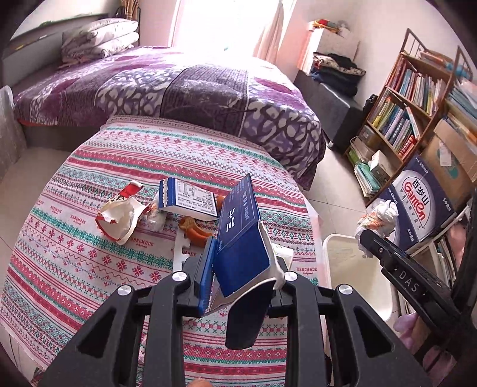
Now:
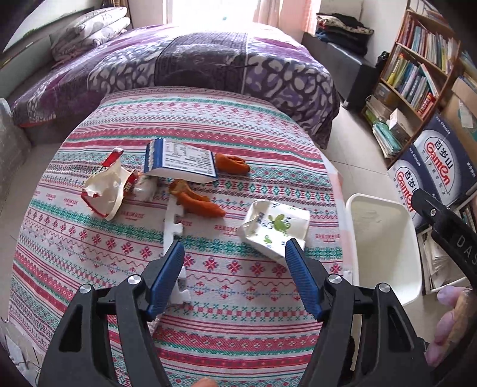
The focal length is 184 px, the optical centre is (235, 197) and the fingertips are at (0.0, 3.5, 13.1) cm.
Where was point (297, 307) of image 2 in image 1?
[281, 324]
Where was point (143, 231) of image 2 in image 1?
[153, 257]
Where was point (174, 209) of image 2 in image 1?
[182, 241]
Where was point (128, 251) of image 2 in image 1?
[139, 274]
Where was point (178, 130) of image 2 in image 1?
[184, 168]
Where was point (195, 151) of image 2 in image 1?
[200, 192]
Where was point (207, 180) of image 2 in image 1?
[210, 218]
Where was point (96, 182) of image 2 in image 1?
[112, 209]
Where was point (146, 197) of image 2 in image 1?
[157, 228]
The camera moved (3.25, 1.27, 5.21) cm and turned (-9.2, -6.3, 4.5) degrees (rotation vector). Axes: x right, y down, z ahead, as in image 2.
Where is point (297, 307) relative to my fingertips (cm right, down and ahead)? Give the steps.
Same point in image 1: (281, 324)
Lens distortion: too large to triangulate
Depth by eye ≈ 18.8 cm
Right of the camera ≈ 7.7 cm
Down from the camera ≈ 13.5 cm
Offset = (right, down, depth) − fingertips = (7.7, 13.5, 18.8) − (0.0, 3.5, 13.1) = (7.7, 10.0, 5.7) cm
Is that point where the fingertips would close? no
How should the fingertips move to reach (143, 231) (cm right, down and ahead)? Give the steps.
Same point in image 1: (153, 257)
Lens distortion: noticeable, but triangulation still works here
Without the rotation = (153, 257) rotated by (9.2, 6.3, -4.5) degrees = (182, 229)
Disparity in x = 182 − 143 = 39 px
Pixels from centre = 182 − 235 = -53 px
Depth = (focal length × move right − pixels from centre × move ahead) ÷ disparity = (184 × 3.25 − (-53) × 5.21) ÷ 39 = (598 − (-276.13)) ÷ 39 = 874.13 ÷ 39 = 22.4 cm
Right of the camera ≈ -12.3 cm
Down from the camera ≈ 4.7 cm
Offset = (right, down, depth) − fingertips = (-12.3, 4.7, 22.4) − (0.0, 3.5, 13.1) = (-12.3, 1.2, 9.3) cm
Is that point where the fingertips would close? no
